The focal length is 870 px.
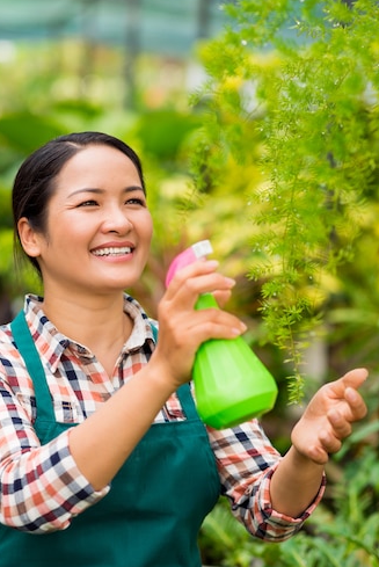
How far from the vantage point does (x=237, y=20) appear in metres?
1.36

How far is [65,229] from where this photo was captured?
50.9 inches

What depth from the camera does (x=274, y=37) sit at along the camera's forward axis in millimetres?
1339

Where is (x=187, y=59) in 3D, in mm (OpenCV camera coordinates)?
(-23, -2196, 8604)

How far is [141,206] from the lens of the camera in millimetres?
1360

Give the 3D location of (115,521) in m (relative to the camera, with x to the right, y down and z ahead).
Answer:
(-0.11, 0.34, 1.26)

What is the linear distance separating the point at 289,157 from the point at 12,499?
0.59m

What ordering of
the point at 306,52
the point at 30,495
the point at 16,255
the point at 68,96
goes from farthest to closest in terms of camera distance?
the point at 68,96, the point at 16,255, the point at 306,52, the point at 30,495

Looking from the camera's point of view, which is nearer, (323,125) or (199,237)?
(323,125)

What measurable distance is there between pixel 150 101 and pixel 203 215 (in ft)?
18.2

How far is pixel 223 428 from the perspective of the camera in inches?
41.4

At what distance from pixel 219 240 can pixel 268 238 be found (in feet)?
9.75

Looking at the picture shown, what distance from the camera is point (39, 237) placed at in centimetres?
139

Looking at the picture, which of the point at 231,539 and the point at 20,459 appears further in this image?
the point at 231,539

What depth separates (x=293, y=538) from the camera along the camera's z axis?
7.24 feet

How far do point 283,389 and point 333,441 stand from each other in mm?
3049

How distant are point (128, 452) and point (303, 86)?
603 mm

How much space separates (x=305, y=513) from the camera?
1318 mm

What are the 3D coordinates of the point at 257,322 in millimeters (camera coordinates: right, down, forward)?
(315, 182, 4042)

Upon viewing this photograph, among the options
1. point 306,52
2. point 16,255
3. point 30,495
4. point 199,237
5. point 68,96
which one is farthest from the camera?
point 68,96

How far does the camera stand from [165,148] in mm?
5758

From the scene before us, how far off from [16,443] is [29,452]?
0.05 meters

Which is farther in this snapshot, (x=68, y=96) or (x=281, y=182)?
(x=68, y=96)
